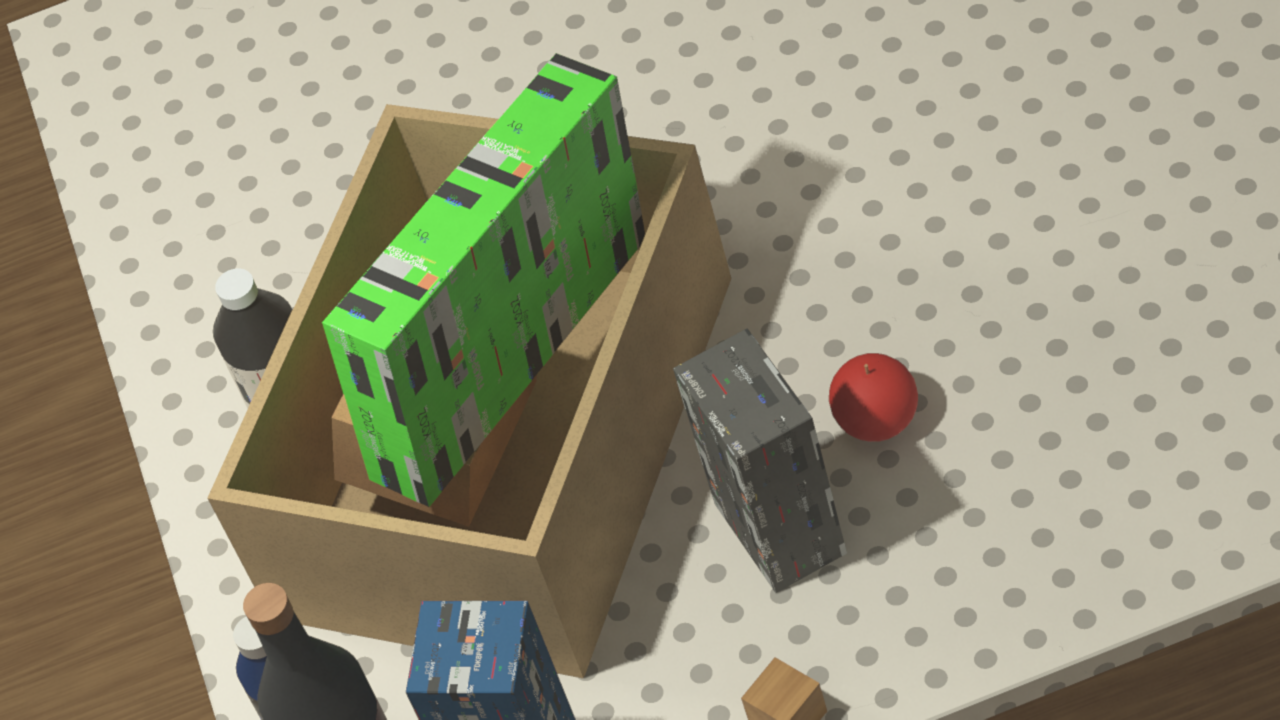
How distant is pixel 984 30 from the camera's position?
2.754 metres

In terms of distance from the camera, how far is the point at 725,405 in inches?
92.53

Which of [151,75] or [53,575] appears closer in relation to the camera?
[151,75]

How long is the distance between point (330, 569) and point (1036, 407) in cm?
55.3

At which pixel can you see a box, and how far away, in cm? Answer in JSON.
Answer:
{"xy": [761, 459], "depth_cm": 233.6}

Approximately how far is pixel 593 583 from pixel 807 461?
7.74 inches

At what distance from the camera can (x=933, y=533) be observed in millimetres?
2469

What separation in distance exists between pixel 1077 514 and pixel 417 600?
0.496m

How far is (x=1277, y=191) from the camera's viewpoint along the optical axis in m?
2.597

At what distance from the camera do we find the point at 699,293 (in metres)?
2.577

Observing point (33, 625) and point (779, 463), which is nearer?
point (779, 463)

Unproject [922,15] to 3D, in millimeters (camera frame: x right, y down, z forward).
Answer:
(239, -291, 2777)

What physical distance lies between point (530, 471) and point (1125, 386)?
18.32 inches

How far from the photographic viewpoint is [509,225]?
234.2cm

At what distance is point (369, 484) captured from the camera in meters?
2.501

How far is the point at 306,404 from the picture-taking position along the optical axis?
2.514 meters

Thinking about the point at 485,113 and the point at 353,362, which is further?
the point at 485,113

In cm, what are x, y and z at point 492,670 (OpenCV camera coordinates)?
(-10.1, 21.2, 224.2)
